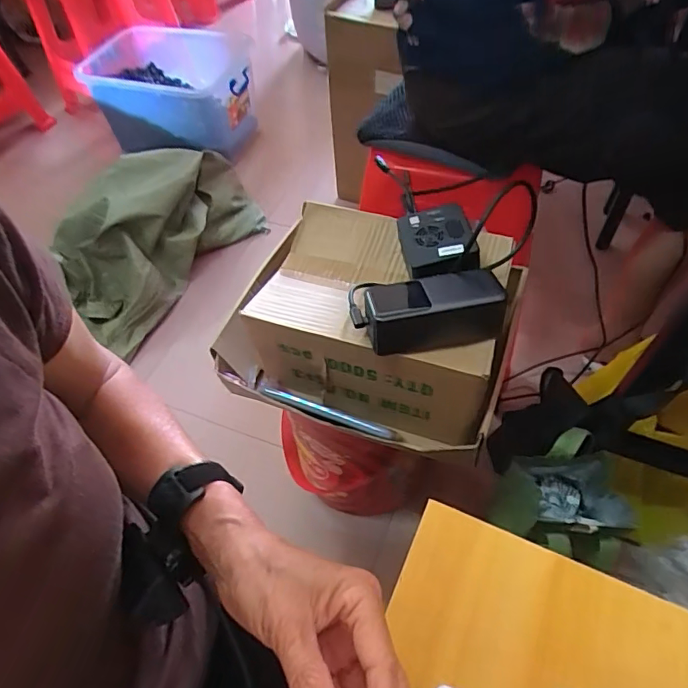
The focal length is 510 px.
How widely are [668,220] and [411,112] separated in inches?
16.26

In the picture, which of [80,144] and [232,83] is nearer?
[232,83]

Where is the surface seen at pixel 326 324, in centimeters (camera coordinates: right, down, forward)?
(-1.8, -2.0, 52.4)

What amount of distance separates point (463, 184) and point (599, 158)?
171mm

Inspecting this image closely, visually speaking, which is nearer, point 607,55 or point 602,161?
point 607,55

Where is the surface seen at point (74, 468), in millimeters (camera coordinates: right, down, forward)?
(-136, 62, 256)

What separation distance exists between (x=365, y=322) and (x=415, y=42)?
1.160 ft

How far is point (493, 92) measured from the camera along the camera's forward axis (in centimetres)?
56.7

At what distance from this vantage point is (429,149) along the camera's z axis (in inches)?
27.71

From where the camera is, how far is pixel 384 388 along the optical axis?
0.55m

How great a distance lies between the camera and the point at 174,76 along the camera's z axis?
1448 mm

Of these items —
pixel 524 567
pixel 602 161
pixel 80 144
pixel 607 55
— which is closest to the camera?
pixel 524 567

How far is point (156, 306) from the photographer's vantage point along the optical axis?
1.12 m

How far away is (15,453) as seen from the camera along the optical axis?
0.22m

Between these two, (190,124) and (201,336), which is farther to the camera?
(190,124)

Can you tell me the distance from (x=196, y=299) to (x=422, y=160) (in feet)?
2.24

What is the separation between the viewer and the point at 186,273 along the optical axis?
116.7 centimetres

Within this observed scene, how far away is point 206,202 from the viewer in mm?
1214

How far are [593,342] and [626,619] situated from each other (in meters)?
0.78

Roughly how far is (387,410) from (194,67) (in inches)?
49.11

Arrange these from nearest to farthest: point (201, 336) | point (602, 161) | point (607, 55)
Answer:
point (607, 55) < point (602, 161) < point (201, 336)

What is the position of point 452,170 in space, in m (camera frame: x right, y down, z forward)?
(0.148, -0.238, 0.698)

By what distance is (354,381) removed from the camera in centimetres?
55.7
